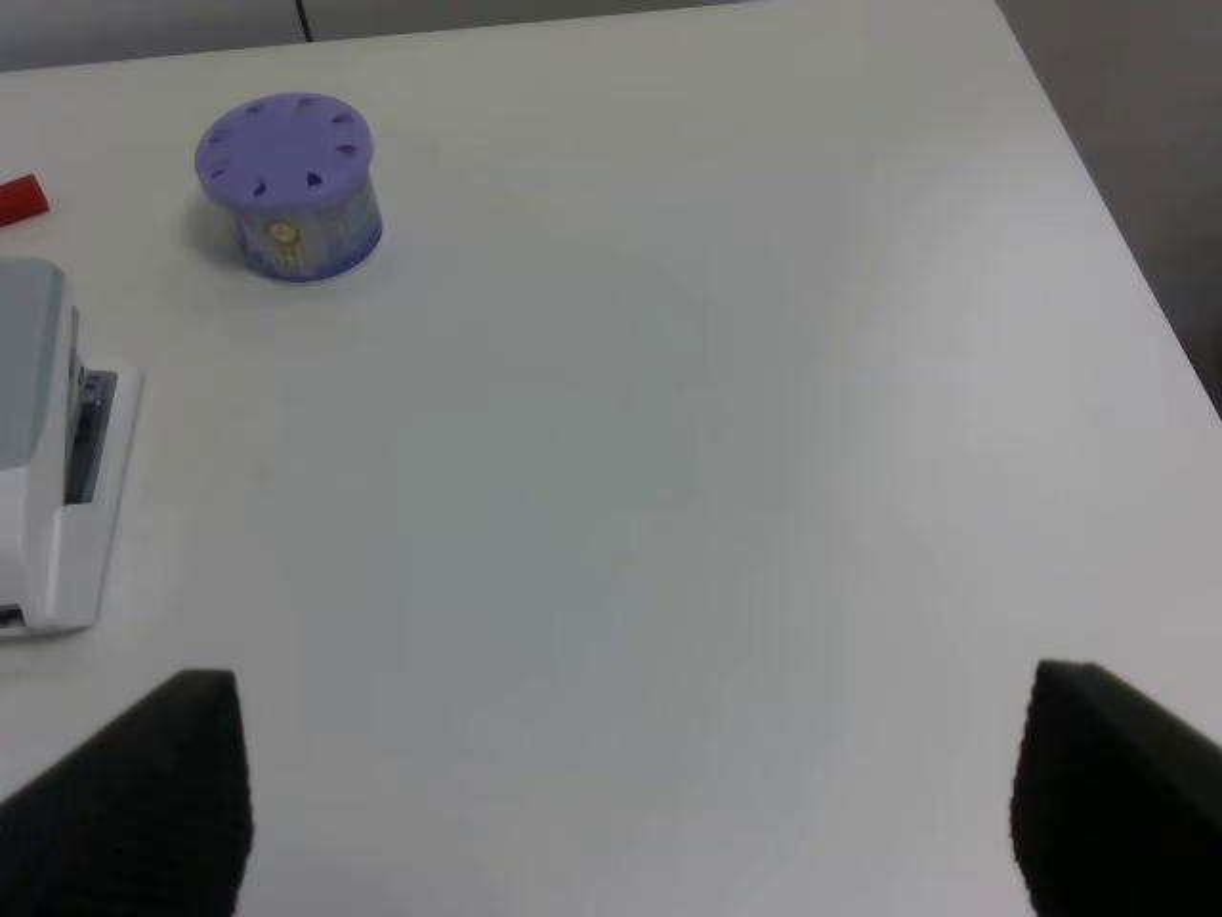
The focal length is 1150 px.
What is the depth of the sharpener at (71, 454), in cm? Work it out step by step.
True span ≈ 12.4 cm
Edge pixels: (71, 298), (71, 629)
Apparent span = 629 − 298 = 331 px
Depth = focal length × true span / apparent span = 1150 × 12.4 / 331 = 43.1 cm
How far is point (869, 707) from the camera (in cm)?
39.5
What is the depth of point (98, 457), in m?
0.45
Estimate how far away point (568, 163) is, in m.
0.58
